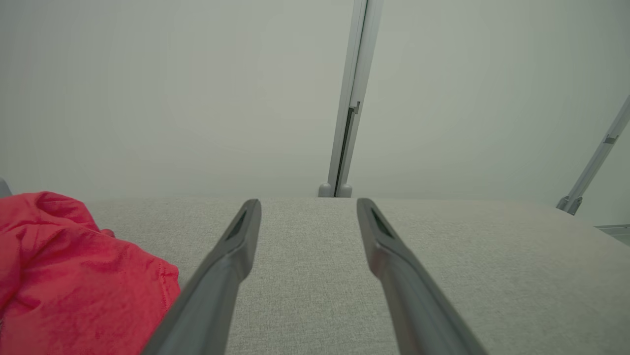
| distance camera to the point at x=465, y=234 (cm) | 39.4 |
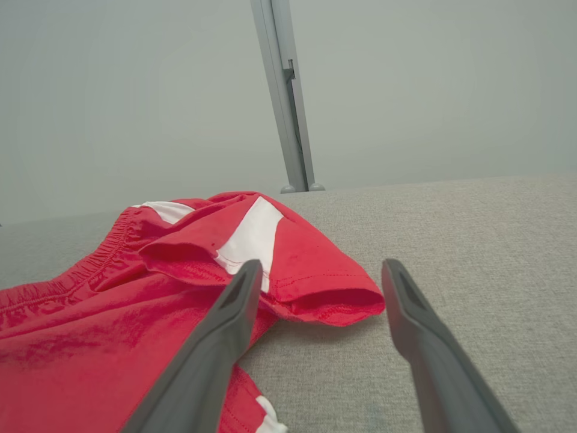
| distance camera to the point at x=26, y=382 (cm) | 16.6 |
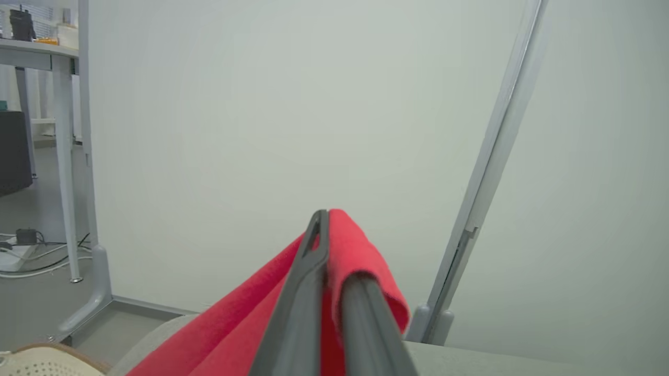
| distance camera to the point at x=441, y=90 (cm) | 58.1 |
